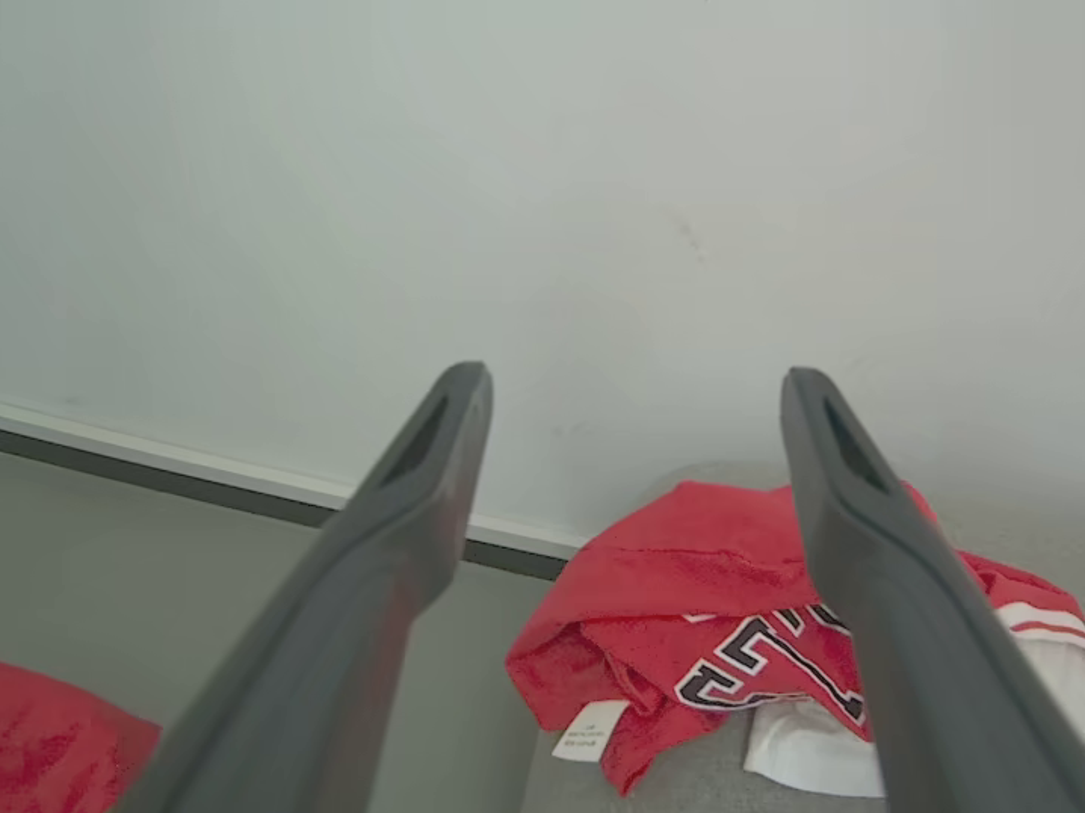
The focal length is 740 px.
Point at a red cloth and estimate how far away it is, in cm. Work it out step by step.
Pixel: (683, 624)
Endpoints: (645, 507), (698, 737)
Span in pixels = sqrt((698 - 645)^2 + (737 - 507)^2) = 236 px
Physical span ≈ 11.9 cm
Depth = focal length * physical span / span in pixels = 740 * 11.9 / 236 = 37.3 cm
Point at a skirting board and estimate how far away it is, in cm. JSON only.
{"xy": [543, 541], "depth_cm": 74.8}
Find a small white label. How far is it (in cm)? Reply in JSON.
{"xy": [582, 741], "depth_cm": 33.0}
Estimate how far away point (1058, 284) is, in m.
0.529
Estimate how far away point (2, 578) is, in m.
0.677
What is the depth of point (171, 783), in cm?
5.5
